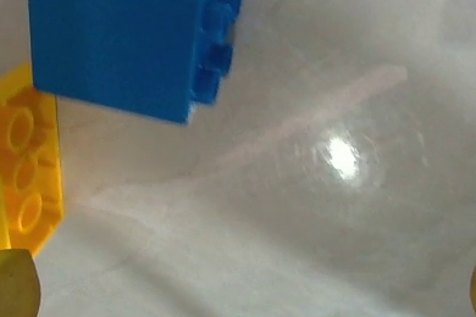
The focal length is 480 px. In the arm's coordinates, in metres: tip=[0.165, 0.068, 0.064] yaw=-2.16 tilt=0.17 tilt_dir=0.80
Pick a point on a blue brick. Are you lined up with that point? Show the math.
Blue brick: pixel (123, 31)
Spot straight below the gripper: (283, 133)
Error right in the picture ≈ -0.032 m
Error up in the picture ≈ 0.040 m
Picture right, in the arm's axes = (cos(yaw), sin(yaw)) = (cos(-2.16), sin(-2.16)) = (-0.556, -0.831)
Picture up, in the arm's axes = (-sin(yaw), cos(yaw)) = (0.831, -0.556)
Move = error right * picture right + error up * picture up = -0.032 * (-0.556, -0.831) + 0.040 * (0.831, -0.556) = (0.051, 0.004) m
New position = tip + move = (0.165, 0.068) + (0.051, 0.004) = (0.216, 0.072) m
Distance to move = sqrt(0.051^2 + 0.004^2) = 0.051 m
Lined up (within 0.02 m)? 0.051 >= 0.02, so no
